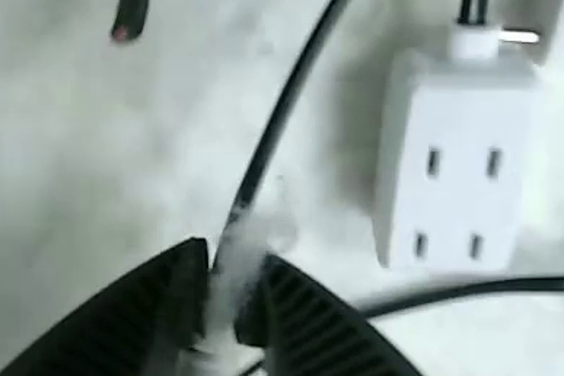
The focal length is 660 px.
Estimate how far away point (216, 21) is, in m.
0.141
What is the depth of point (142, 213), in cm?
16.4
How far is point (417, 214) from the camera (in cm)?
13.8
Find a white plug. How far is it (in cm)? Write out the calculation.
Pixel: (456, 120)
Opposite edges: (381, 139), (526, 158)
Apparent span = √((526 - 381)² + (158 - 139)²) = 146 px
Physical span ≈ 2.9 cm
Depth = focal length × physical span / apparent span = 660 × 2.9 / 146 = 13.1 cm
